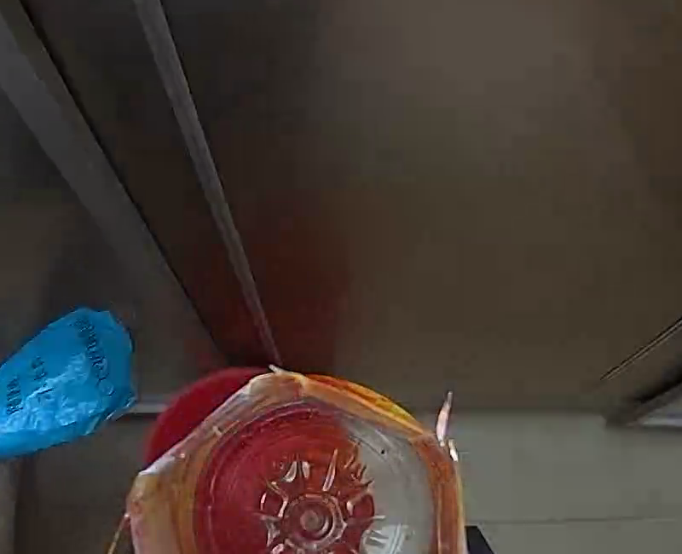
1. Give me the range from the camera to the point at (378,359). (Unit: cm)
Depth: 52.6 centimeters.
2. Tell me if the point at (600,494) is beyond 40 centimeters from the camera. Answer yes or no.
Yes
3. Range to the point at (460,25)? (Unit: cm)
About 18.3 centimeters.
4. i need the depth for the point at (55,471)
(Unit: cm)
Around 64.5 centimeters.
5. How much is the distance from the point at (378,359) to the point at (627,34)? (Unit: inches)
16.0 inches or so.
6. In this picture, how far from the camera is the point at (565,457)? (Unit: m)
0.691 meters or so.
